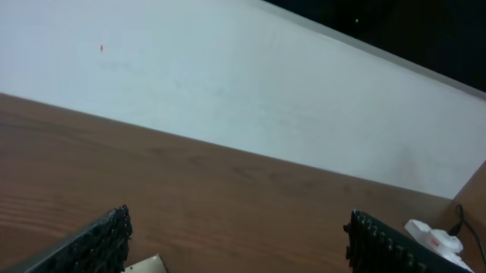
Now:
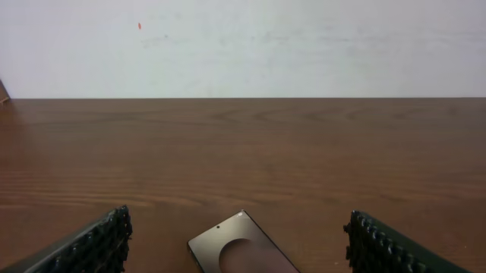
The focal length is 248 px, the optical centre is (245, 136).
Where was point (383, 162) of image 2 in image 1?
[285, 225]
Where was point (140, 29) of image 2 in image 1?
[101, 50]
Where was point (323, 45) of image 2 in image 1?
[263, 112]
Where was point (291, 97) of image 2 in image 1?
[227, 146]
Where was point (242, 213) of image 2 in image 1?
[157, 257]
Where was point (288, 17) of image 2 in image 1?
[240, 82]
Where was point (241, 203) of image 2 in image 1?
[157, 246]
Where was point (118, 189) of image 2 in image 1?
[33, 213]
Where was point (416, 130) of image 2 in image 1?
[317, 199]
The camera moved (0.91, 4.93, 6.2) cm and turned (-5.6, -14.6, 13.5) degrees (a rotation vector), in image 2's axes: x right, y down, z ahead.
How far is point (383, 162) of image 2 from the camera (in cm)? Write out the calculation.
Match in image 1: (285, 225)
Lens distortion: small
With the camera's turn undone = (285, 225) rotated by (5.6, 14.6, -13.5) degrees = (370, 185)
Disparity in y = 185 - 162 = 23 px
Pixels from centre = 185 - 136 = 49 px
Depth = (focal length * move down - pixels from centre * move ahead) / disparity = (248 * 4.93 - 49 * 6.2) / 23 = (1222.64 - 303.8) / 23 = 918.84 / 23 = 39.9 cm
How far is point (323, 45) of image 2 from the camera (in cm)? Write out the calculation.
Match in image 1: (263, 112)
Lens distortion: small
With the camera's turn undone = (263, 112) rotated by (5.6, 14.6, -13.5) degrees = (320, 74)
Disparity in y = 74 - 45 = 29 px
Pixels from centre = 74 - 136 = -62 px
Depth = (focal length * move down - pixels from centre * move ahead) / disparity = (248 * 4.93 - (-62) * 6.2) / 29 = (1222.64 - (-384.4)) / 29 = 1607.04 / 29 = 55.4 cm
